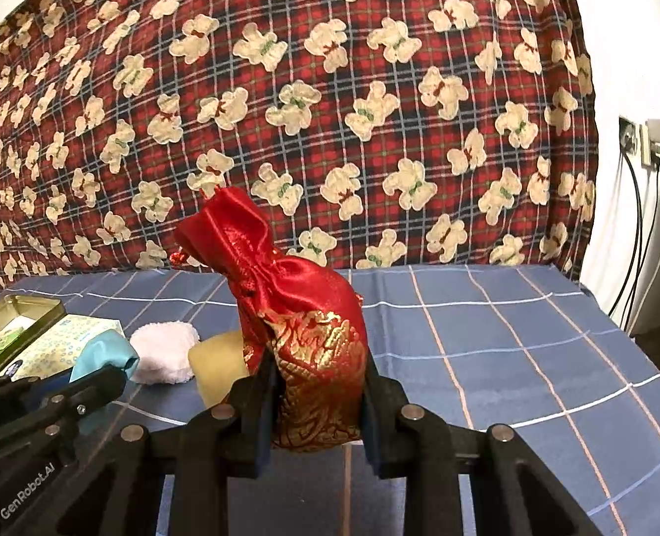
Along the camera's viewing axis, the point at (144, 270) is 45cm out.
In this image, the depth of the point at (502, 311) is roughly 31cm.
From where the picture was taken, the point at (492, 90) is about 33cm away.
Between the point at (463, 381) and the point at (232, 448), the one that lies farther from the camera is the point at (463, 381).
